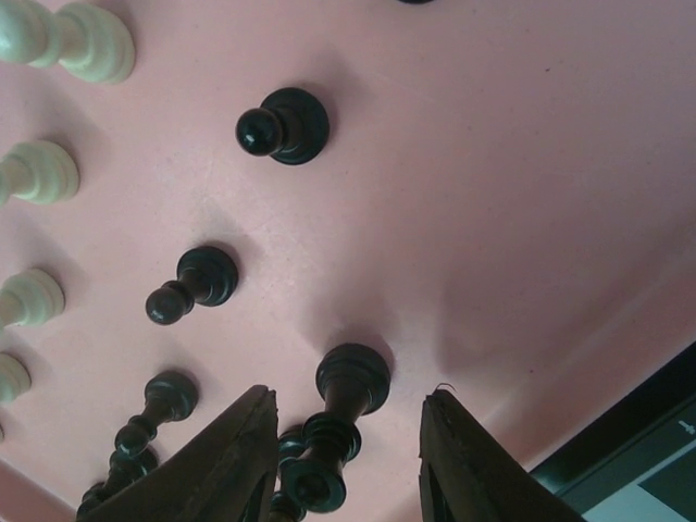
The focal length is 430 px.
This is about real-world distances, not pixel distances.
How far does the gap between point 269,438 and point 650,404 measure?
0.250ft

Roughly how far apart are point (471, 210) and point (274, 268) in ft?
0.160

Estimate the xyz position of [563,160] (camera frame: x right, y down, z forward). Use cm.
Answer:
(4.2, -2.0, 8.3)

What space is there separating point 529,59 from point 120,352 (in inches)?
5.18

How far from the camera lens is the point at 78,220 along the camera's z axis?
11.4 cm

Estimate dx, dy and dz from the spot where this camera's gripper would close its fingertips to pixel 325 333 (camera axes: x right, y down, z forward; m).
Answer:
(-0.007, -0.015, 0.013)

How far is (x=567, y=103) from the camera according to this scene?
0.261ft

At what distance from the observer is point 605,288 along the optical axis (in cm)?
8.9

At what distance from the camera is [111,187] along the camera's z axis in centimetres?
10.9

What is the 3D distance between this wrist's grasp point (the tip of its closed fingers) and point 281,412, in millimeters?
34

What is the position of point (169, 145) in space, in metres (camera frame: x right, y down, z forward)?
(-0.043, -0.027, 0.101)

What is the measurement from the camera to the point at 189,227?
0.108m

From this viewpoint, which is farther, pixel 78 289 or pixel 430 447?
pixel 78 289

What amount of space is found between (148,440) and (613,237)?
12.1 centimetres

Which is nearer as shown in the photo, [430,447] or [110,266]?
[430,447]

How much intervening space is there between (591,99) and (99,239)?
121mm

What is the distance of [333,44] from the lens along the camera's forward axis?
8.6 centimetres

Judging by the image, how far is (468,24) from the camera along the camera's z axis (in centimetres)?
7.9

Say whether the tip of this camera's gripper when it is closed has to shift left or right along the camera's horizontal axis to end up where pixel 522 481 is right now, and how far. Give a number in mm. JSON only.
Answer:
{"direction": "right", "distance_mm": 22}

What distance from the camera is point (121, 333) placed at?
0.125m

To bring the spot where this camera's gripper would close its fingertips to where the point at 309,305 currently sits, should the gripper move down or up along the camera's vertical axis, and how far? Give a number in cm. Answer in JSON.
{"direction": "up", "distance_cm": 2.3}

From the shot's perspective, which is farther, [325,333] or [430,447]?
[325,333]

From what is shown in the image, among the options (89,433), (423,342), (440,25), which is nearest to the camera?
(440,25)

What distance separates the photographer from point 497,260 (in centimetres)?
9.2

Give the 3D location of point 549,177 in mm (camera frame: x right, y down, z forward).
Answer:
(40, -16, 85)

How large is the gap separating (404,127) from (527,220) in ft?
0.105

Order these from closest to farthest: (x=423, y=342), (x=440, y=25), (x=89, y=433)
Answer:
(x=440, y=25), (x=423, y=342), (x=89, y=433)
